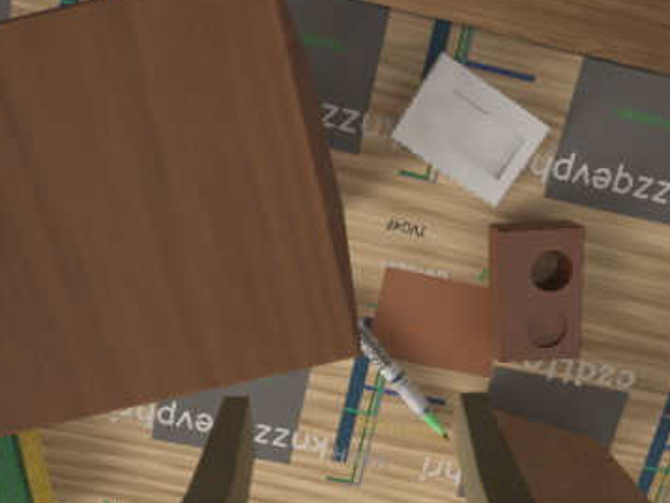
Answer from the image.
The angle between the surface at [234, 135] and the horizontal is 0 degrees.
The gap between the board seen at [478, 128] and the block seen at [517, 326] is 1.0 centimetres.
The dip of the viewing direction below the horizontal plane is 79 degrees.
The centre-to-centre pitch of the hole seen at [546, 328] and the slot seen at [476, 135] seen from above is 10.5 centimetres.
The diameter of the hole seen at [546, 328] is 2.2 centimetres.
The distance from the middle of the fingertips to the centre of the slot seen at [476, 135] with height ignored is 8.1 centimetres.
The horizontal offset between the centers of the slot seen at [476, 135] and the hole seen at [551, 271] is 7.8 centimetres.
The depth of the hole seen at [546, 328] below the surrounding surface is 0.4 centimetres.
